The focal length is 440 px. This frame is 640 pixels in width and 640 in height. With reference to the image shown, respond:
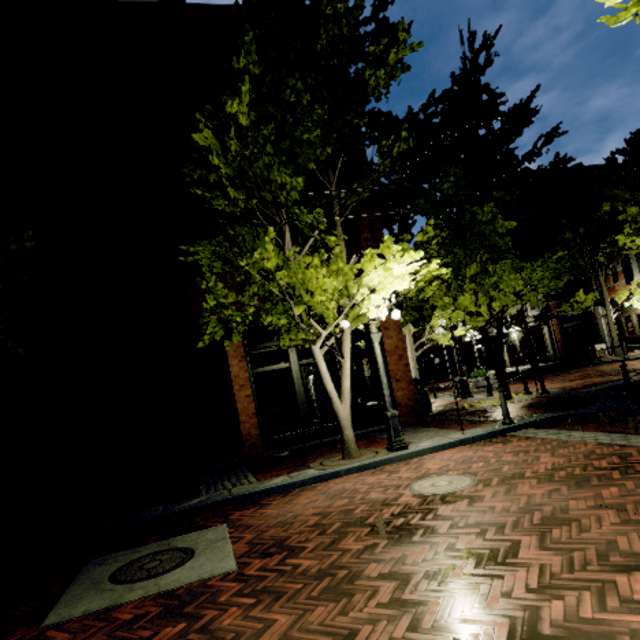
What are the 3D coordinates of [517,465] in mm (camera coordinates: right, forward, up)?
(3160, 6945, -2362)

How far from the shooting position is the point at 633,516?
430cm

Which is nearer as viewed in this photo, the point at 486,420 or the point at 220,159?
the point at 220,159

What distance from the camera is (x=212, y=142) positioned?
26.8 feet

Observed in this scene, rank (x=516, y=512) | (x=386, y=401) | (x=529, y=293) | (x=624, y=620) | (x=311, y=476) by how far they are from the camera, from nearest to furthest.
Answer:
(x=624, y=620) < (x=516, y=512) < (x=311, y=476) < (x=386, y=401) < (x=529, y=293)

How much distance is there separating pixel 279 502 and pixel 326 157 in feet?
26.1

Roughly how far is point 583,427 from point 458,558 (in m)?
6.25

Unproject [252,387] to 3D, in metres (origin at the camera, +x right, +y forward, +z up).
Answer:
(-2.07, 13.02, -2.09)

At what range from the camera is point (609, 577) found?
327 cm

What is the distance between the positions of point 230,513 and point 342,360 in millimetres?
4219

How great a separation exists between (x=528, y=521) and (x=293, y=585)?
8.58 feet

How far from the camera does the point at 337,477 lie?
8.43 meters

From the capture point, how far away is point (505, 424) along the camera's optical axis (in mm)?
9959

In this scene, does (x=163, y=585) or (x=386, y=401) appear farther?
(x=386, y=401)

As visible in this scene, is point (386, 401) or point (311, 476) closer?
point (311, 476)

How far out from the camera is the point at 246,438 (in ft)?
41.0

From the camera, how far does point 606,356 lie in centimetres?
2774

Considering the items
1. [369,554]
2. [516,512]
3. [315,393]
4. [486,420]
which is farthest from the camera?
[315,393]

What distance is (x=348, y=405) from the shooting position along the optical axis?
9.73m

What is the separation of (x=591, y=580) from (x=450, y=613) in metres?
1.14

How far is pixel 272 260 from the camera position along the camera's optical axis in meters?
8.32

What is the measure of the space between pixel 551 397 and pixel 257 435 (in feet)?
30.3

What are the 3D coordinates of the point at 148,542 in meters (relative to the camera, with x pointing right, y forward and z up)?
(-2.68, 6.41, -3.48)
